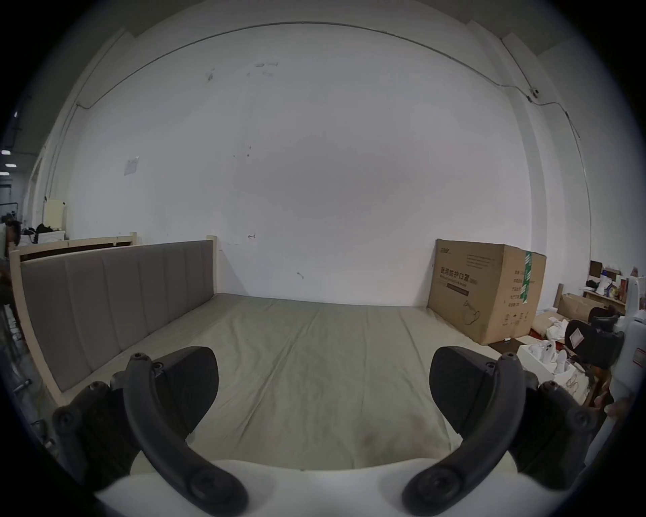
**Say the depth of the surface at <238, 263>. Reply in plain English.**
Roughly 1167 millimeters from the viewpoint.

**Which one is deeper in the image, the surface at <206, 325> or the surface at <297, 422>? Reply in plain English.**
The surface at <206, 325> is further away.

**By what amount is the surface at <338, 179> deeper than the surface at <156, 256>? Reply in plain English.**
The surface at <338, 179> is farther by 530 millimeters.

